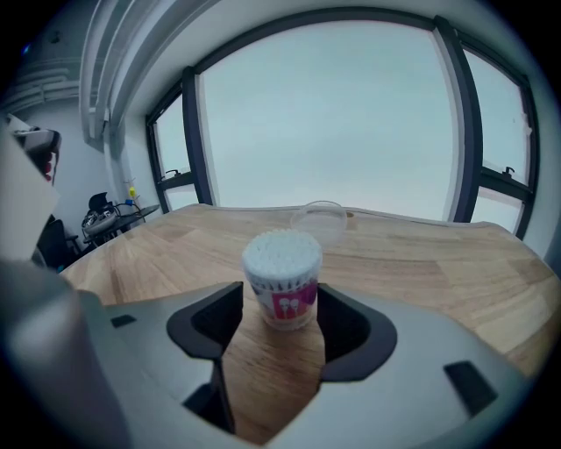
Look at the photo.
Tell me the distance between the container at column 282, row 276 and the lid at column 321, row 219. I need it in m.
0.264 metres
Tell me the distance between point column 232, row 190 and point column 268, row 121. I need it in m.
0.538 metres
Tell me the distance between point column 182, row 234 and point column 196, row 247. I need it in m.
0.106 metres
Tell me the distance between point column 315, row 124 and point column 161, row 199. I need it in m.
1.816 metres
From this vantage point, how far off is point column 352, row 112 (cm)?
47.9 centimetres
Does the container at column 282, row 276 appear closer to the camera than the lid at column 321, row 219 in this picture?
Yes
